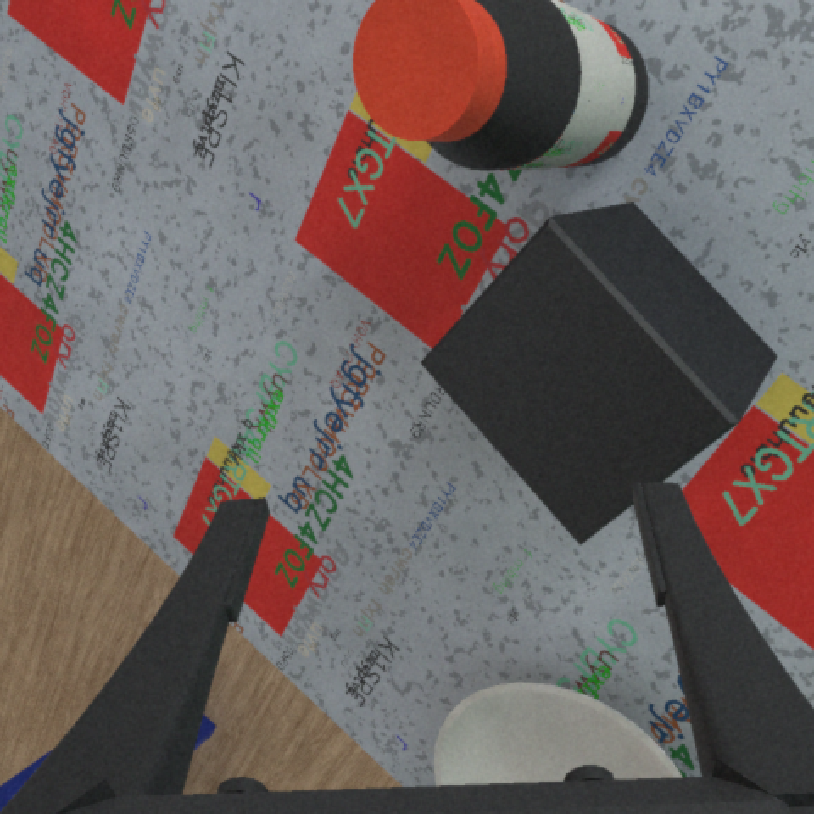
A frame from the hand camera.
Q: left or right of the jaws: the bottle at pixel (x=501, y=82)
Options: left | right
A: right
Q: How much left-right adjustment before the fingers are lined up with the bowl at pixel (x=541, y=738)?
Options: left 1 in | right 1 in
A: right 1 in
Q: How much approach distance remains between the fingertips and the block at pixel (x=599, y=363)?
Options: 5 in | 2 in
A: 2 in
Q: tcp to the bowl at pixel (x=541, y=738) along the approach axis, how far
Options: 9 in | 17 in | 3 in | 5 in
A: 3 in
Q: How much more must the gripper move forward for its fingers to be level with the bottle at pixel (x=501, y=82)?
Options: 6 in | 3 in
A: 3 in
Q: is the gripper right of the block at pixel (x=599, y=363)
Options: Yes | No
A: No
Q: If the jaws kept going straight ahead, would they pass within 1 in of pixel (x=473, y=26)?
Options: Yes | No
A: No
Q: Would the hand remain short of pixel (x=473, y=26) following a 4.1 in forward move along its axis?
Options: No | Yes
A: No
